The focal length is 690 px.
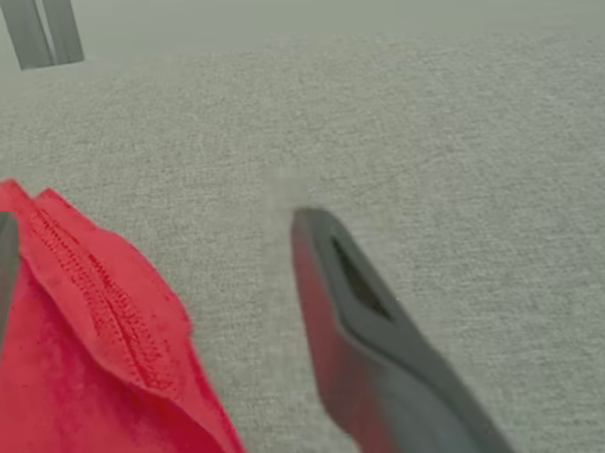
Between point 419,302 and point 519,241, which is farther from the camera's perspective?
point 519,241

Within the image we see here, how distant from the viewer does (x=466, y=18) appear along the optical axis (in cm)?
43.2

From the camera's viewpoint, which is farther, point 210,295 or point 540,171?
point 540,171

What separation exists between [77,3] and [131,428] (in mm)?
604

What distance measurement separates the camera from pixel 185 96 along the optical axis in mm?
365

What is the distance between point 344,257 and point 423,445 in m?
0.031

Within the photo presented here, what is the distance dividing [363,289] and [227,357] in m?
0.136

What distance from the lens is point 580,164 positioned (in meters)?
0.300

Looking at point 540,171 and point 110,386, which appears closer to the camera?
point 110,386

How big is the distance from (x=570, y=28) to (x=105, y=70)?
0.259 meters

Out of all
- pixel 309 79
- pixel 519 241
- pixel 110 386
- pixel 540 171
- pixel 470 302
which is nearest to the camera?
pixel 110 386

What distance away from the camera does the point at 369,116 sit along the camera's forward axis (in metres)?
0.337

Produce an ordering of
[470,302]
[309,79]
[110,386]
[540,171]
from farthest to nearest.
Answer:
[309,79] > [540,171] > [470,302] > [110,386]

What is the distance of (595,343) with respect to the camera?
0.232 metres

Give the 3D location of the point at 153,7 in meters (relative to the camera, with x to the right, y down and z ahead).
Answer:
(-0.152, -0.230, 0.700)

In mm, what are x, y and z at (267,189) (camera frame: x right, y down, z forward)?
(-14, -15, 293)

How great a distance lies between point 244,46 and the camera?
43.1 cm

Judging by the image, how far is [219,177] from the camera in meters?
0.300

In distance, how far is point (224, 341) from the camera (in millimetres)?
230

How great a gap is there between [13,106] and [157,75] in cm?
8.8

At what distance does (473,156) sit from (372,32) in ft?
0.494

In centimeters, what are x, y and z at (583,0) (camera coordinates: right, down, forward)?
(16.0, -13.2, 44.0)

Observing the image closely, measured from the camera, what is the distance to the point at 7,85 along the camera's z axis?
0.396m
